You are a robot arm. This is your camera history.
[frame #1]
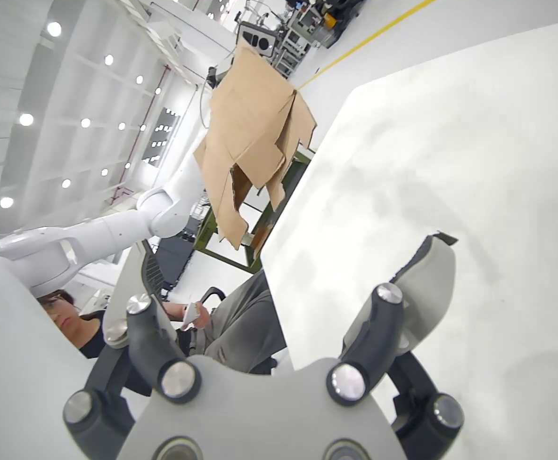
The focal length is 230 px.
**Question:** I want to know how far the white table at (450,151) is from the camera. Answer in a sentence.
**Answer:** Looking through the camera, the white table at (450,151) is about 29.2 centimetres away.

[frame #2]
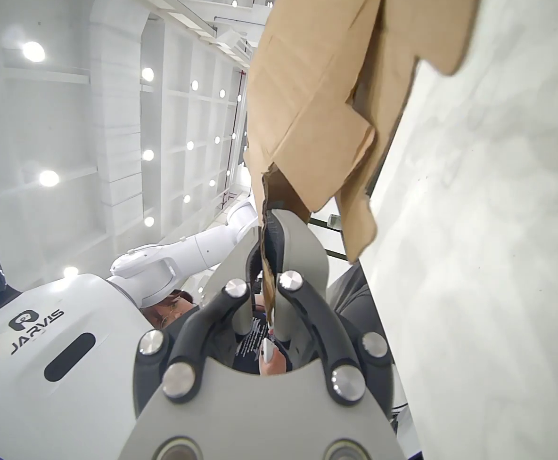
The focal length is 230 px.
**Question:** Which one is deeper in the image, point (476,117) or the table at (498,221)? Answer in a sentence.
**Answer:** Comparing the table at (498,221) with point (476,117), the object at greater depth is point (476,117).

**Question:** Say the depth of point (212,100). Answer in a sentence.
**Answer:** Point (212,100) has a depth from the camera of 501.6 centimetres.

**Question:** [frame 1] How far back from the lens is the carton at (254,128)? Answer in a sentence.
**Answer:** The carton at (254,128) appears at a camera distance of 20.0 centimetres.

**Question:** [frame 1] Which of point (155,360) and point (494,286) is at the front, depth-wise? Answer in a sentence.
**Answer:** For point (155,360) versus point (494,286), closer to the camera is point (155,360).

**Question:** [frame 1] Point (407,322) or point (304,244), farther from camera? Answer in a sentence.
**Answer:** Between point (407,322) and point (304,244), the greater distance from the camera belongs to point (304,244).

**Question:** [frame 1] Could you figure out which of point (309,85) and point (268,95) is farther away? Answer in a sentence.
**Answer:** Of point (309,85) and point (268,95), the more distant from the viewpoint is point (309,85).

